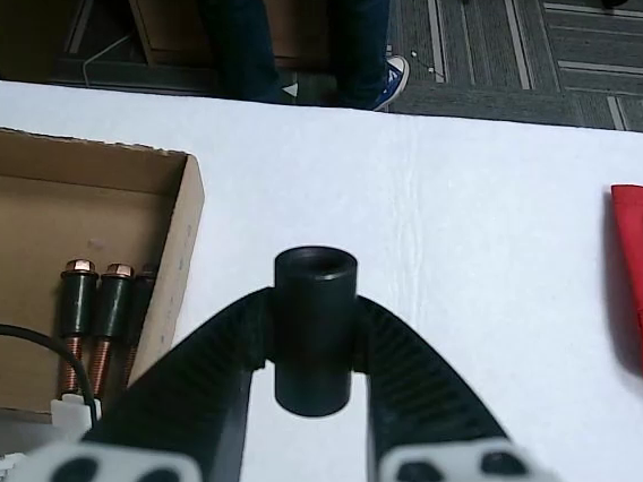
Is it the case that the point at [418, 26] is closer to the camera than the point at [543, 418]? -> no
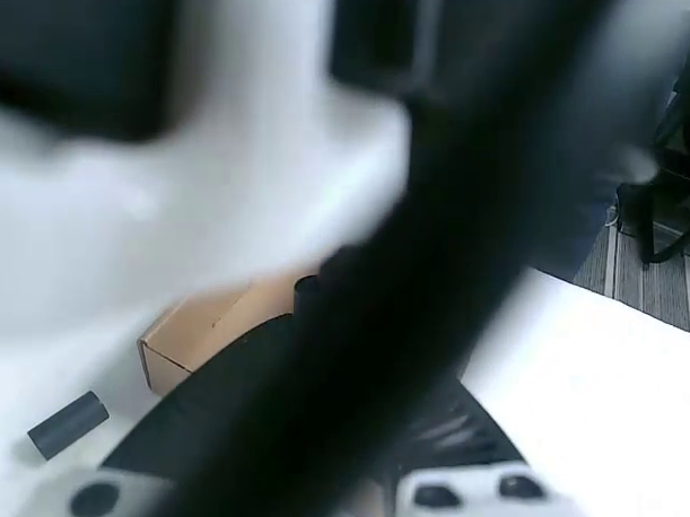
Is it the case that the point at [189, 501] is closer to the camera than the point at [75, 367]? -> yes
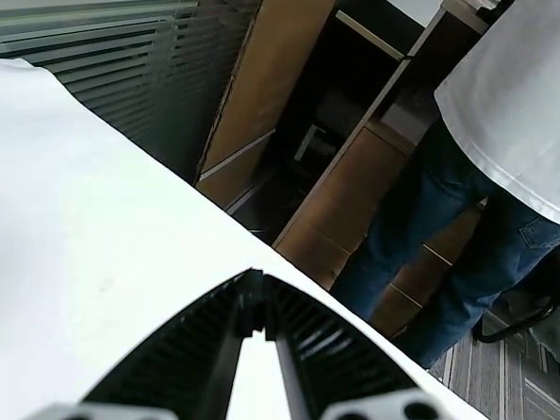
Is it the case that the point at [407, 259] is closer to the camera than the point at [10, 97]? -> no
